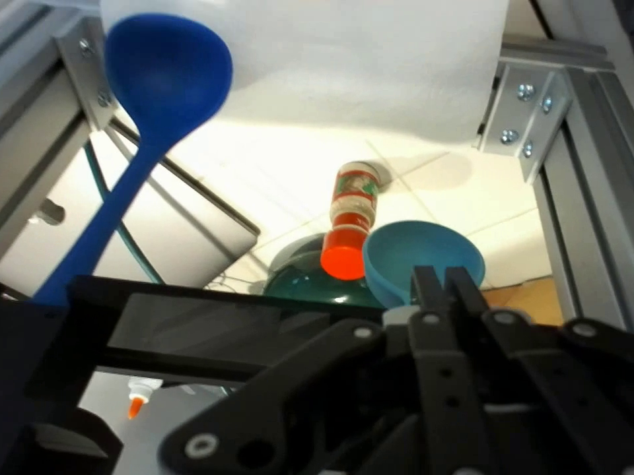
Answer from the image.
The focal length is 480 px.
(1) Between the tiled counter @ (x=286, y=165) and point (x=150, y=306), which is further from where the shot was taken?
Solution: The tiled counter @ (x=286, y=165)
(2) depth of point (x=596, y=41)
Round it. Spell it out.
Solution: Fourteen inches
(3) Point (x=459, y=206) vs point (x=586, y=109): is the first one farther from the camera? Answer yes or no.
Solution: Yes
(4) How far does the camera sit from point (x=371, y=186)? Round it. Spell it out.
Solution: Eighteen inches
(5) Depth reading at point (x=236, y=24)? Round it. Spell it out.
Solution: Fourteen inches
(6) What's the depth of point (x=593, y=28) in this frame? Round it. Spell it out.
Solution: Fourteen inches
